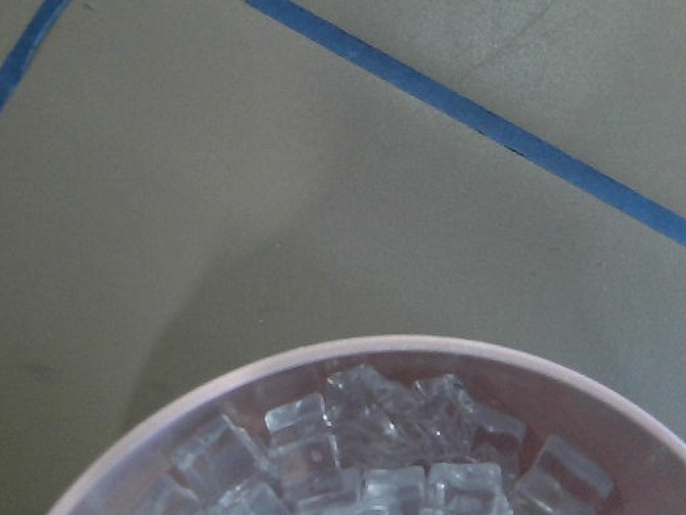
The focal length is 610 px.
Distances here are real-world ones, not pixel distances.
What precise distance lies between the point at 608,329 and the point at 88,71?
9.18 inches

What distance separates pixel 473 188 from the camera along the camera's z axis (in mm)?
246

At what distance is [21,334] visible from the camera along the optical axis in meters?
0.233

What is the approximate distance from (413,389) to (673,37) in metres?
0.189

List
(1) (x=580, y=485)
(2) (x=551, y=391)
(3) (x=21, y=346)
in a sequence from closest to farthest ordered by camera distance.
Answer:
(2) (x=551, y=391), (1) (x=580, y=485), (3) (x=21, y=346)

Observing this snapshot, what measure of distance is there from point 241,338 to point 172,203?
60 millimetres

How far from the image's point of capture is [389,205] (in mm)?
243

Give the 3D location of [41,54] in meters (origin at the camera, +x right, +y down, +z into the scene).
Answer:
(-0.121, -0.081, 0.240)

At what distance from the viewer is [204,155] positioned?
24.1cm

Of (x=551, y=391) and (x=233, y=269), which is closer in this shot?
(x=551, y=391)

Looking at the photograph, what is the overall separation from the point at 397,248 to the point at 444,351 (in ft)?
0.336

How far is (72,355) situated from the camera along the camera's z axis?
0.234 metres

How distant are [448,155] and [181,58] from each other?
0.115 metres

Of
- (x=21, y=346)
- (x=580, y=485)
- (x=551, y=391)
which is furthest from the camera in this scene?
(x=21, y=346)

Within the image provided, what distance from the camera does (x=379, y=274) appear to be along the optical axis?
0.242 metres

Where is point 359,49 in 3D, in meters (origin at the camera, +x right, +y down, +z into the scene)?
(0.007, -0.085, 0.246)

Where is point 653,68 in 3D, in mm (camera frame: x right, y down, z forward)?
(130, -79, 252)

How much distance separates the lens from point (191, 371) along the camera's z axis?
0.774ft

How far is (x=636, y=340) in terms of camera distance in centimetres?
24.6

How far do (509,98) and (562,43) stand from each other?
0.108ft

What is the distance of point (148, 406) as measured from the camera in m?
0.235

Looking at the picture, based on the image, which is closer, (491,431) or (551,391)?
(551,391)

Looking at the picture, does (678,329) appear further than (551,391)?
Yes
